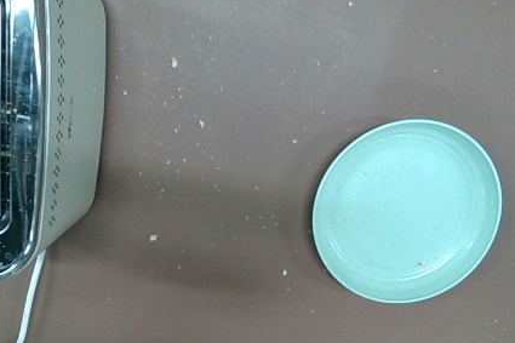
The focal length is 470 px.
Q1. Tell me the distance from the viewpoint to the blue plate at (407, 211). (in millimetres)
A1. I'd estimate 506 mm.

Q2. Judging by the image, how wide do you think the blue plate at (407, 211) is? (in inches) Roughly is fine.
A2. 8 in, roughly.

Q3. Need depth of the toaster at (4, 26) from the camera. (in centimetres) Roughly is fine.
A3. I'd say 29 cm.

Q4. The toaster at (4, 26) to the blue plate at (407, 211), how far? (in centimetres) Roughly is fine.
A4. Around 41 cm.

